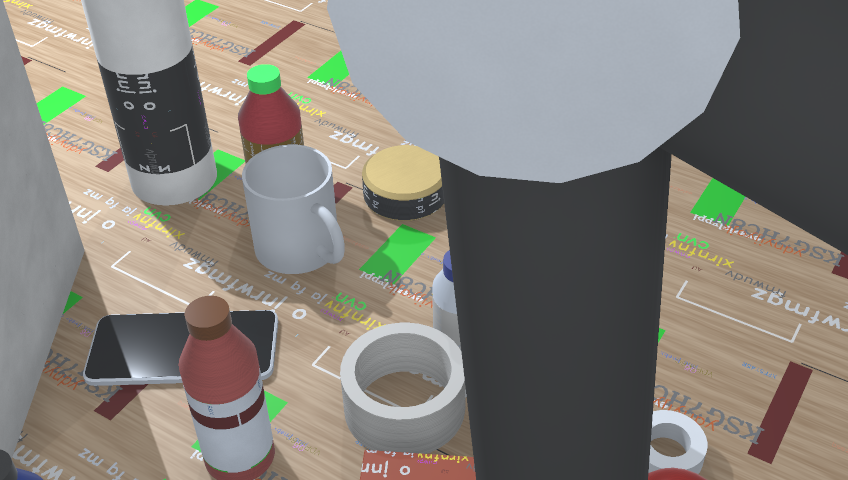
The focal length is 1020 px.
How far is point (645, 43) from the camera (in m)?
0.267
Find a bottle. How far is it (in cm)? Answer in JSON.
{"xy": [225, 393], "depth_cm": 71.1}
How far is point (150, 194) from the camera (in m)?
1.020
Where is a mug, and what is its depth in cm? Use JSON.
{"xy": [296, 220], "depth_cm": 90.8}
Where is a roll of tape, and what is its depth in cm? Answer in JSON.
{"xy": [400, 356], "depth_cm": 85.0}
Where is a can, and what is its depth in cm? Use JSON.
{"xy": [403, 183], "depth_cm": 99.2}
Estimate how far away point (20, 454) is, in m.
0.806
